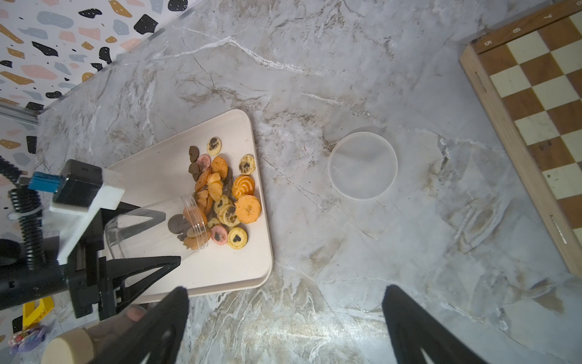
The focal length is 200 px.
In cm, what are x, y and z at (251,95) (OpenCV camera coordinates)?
(-6.1, -13.8, 35.4)

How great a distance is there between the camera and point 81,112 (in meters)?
0.545

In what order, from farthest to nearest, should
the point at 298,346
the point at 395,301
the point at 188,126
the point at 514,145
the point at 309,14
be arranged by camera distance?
the point at 188,126 → the point at 309,14 → the point at 298,346 → the point at 514,145 → the point at 395,301

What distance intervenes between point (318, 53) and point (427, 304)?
1.143 ft

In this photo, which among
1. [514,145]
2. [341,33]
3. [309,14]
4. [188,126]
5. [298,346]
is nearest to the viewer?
[514,145]

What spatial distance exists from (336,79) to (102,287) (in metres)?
0.367

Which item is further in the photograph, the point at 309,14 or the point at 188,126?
the point at 188,126

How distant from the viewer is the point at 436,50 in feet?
0.861

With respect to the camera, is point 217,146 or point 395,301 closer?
point 395,301

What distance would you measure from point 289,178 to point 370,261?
0.150 meters

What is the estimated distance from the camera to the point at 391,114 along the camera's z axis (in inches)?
10.64

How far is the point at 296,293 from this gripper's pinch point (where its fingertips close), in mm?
210

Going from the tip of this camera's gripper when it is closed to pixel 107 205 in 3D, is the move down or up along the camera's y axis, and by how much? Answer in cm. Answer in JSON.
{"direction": "up", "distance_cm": 2.7}

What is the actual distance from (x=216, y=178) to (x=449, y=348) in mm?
312

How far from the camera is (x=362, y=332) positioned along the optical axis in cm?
24.8

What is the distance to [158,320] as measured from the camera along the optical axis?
0.074 metres

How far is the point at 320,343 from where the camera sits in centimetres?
26.3

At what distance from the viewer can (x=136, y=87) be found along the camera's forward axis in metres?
0.475

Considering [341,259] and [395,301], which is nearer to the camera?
[395,301]

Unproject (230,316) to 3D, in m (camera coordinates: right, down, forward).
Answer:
(-0.086, 0.194, 0.313)

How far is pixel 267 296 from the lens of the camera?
0.297 meters

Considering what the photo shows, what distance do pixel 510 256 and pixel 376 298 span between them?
0.142 metres

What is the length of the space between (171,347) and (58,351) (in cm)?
34.5

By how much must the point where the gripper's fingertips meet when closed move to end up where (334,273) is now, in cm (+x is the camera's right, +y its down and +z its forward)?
(6.2, 6.4, 17.3)

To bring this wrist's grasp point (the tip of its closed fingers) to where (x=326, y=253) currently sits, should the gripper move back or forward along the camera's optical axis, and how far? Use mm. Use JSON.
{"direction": "forward", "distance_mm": 180}

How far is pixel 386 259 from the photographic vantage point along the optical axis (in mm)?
250

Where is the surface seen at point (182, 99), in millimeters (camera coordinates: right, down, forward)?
(-211, -153, 414)
